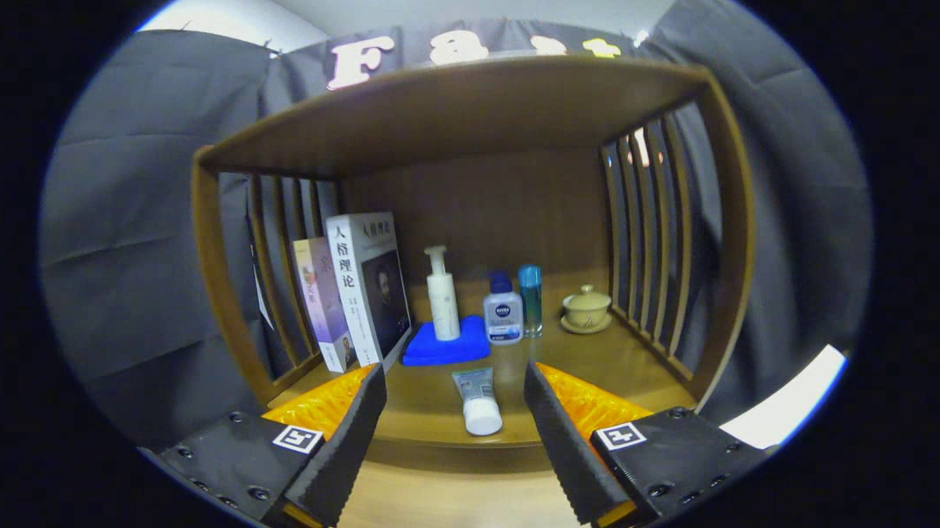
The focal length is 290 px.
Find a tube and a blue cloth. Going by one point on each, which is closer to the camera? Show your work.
Tube: at (481, 419), depth ≈ 23.5 cm
Blue cloth: at (427, 350), depth ≈ 40.9 cm
Compare the depths: 23.5 < 40.9
Closer: tube
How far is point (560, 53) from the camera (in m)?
0.164
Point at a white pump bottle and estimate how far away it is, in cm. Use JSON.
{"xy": [442, 294], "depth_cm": 45.0}
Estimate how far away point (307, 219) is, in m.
0.436
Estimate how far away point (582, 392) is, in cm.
10.3
